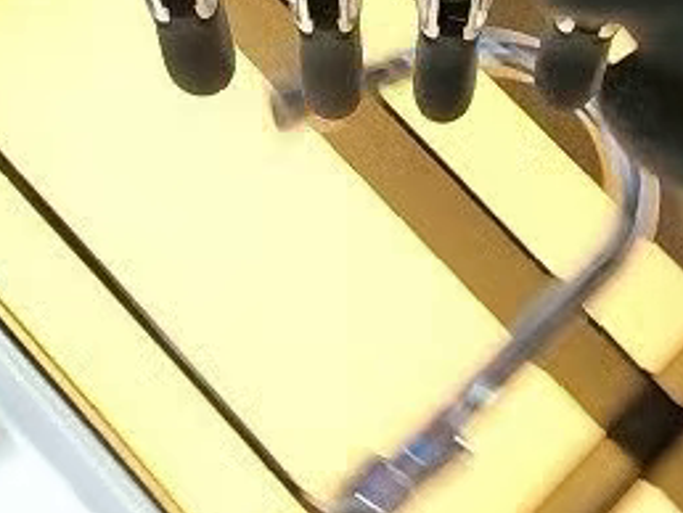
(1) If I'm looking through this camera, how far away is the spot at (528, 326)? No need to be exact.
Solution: approx. 50 centimeters
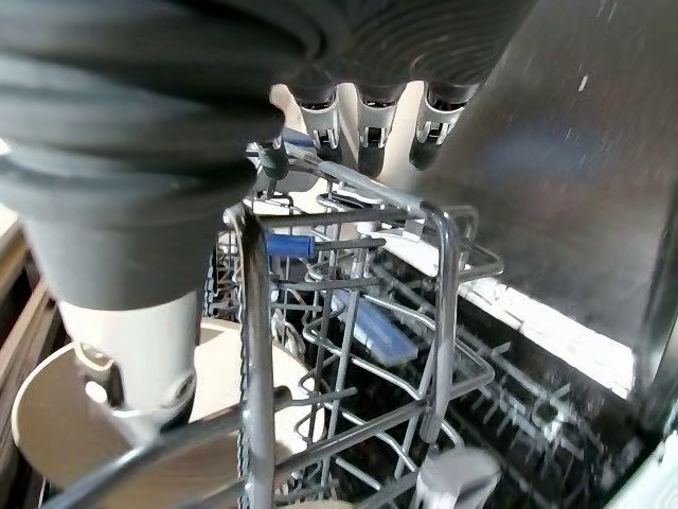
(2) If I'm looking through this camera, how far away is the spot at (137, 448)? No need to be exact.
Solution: approx. 9 centimeters
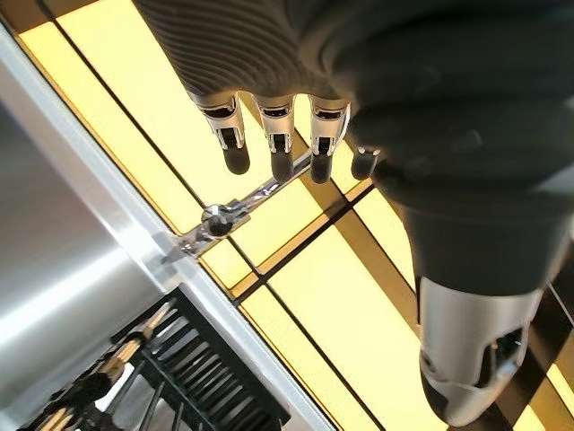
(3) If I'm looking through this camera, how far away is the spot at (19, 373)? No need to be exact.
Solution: approx. 31 centimeters
